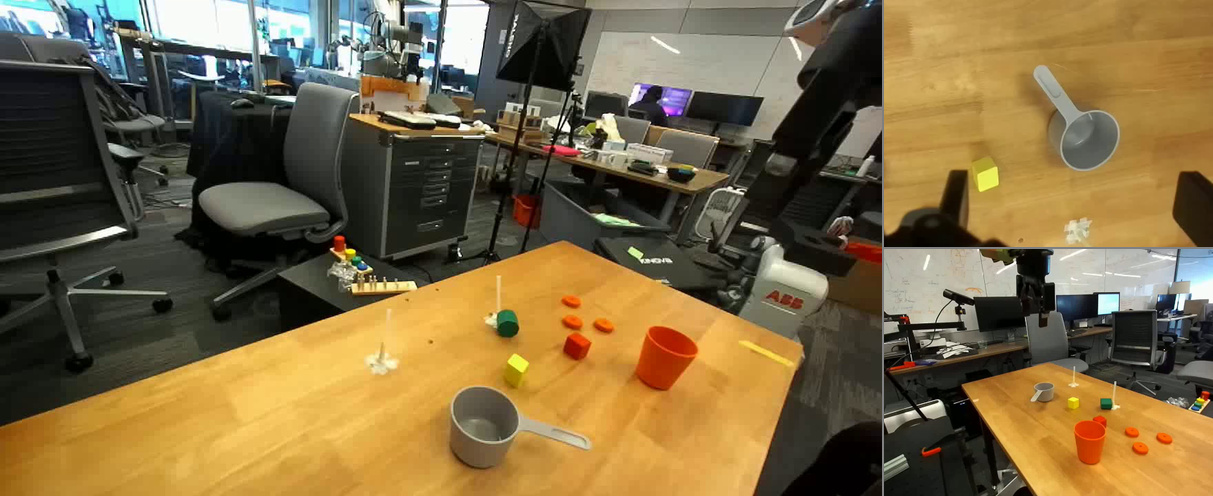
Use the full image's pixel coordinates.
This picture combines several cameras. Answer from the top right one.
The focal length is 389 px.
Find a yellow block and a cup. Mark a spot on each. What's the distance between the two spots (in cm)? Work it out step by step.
Yellow block: pixel (986, 176), depth ≈ 50.8 cm
Cup: pixel (1099, 144), depth ≈ 53.4 cm
Gap in the image plane ≈ 15.9 cm
Depth gap = 53.4 - 50.8 = 2.6 cm
Total distance = sqrt(gap in the image plane^2 + depth gap^2) = sqrt(15.9^2 + 2.6^2) = 16.1 cm
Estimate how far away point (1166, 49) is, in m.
0.554
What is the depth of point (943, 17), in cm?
44.9
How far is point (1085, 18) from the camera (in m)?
0.499
